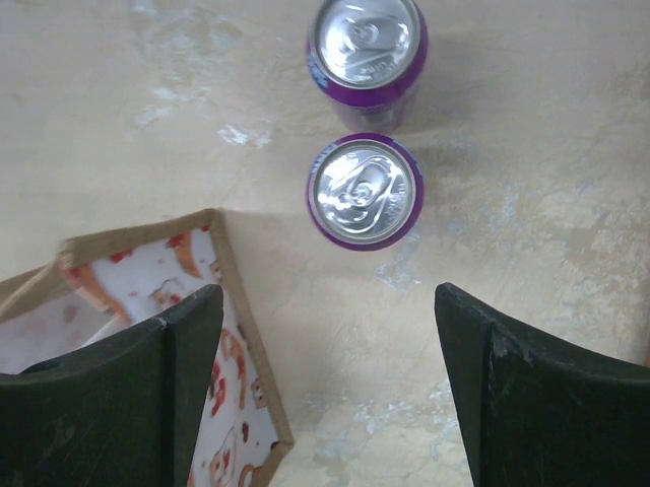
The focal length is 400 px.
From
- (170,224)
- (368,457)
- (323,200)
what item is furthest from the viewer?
(368,457)

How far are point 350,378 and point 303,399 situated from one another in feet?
0.154

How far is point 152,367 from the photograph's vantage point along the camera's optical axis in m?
0.090

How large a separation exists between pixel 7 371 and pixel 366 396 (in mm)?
268

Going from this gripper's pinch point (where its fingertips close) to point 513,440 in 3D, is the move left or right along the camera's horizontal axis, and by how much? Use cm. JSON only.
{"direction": "right", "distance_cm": 4.1}

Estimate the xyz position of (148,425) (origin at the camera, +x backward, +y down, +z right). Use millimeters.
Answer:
(-88, 40, -41)

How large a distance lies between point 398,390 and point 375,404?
0.024 m

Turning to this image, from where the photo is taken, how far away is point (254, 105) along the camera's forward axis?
0.324 metres

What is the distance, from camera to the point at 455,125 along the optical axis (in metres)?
0.303

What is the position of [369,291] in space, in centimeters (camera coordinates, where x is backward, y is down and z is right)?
(-32.7, 3.5, 3.1)

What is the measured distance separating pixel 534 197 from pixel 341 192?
17.7cm

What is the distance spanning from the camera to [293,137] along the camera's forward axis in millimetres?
323

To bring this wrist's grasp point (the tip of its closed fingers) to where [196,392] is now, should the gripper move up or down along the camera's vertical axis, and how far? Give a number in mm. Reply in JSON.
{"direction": "down", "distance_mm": 27}

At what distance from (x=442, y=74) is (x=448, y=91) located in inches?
0.54

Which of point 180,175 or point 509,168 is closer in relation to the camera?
point 509,168

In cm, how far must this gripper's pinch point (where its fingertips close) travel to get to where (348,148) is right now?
8.7

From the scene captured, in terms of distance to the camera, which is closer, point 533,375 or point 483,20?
point 533,375

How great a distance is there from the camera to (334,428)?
1.134 feet

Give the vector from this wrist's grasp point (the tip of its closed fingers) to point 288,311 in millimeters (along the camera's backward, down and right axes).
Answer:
(-190, 38, -35)

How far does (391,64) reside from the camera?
19.9 centimetres

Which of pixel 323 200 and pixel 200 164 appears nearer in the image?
pixel 323 200

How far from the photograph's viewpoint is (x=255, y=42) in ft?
1.045

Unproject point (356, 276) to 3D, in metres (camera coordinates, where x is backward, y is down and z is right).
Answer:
(-0.327, 0.023, 0.021)

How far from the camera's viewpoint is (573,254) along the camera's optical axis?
301 mm

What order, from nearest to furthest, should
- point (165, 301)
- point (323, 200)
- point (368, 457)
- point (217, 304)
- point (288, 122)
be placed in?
point (217, 304)
point (323, 200)
point (165, 301)
point (288, 122)
point (368, 457)

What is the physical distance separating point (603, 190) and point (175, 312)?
0.312m

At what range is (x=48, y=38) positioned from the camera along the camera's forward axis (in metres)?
0.344
